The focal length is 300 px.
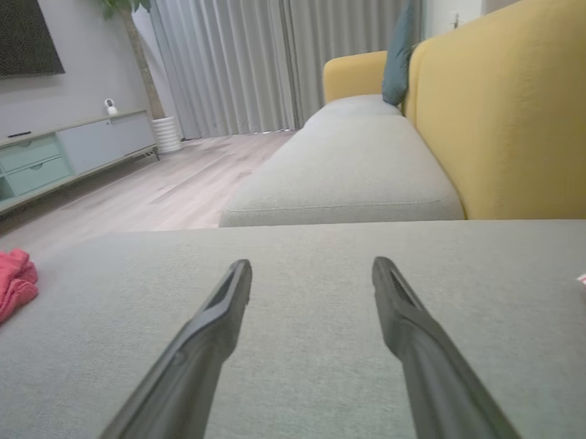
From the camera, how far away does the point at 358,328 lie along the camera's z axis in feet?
0.846

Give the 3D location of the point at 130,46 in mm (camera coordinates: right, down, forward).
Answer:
(-1715, -1838, 3354)

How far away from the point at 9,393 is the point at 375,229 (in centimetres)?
44.6

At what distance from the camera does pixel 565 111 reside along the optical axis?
42.7cm

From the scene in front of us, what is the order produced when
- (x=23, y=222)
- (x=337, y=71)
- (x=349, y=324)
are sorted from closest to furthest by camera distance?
(x=349, y=324), (x=23, y=222), (x=337, y=71)

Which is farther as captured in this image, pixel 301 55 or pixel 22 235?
pixel 301 55

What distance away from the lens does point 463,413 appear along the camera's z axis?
52 millimetres

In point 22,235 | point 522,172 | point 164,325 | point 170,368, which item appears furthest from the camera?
point 22,235

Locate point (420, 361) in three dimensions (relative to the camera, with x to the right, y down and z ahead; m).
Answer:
(0.030, 0.034, 0.067)

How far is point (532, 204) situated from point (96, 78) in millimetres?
3558

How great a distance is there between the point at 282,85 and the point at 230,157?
1383mm

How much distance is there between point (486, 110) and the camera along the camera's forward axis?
540mm

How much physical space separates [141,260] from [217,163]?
7.782 feet

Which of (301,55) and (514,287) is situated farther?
(301,55)

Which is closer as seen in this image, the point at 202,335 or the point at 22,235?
the point at 202,335

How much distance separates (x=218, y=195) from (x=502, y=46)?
164.3cm

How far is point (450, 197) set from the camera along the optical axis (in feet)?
2.047

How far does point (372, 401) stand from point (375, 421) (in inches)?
0.54

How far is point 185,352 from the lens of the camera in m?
0.068

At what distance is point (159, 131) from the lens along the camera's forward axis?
3.358 meters

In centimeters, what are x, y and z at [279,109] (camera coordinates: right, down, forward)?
(-16.4, -134.5, 381.3)

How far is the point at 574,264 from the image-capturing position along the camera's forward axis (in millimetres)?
293

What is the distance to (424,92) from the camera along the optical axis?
4.031ft
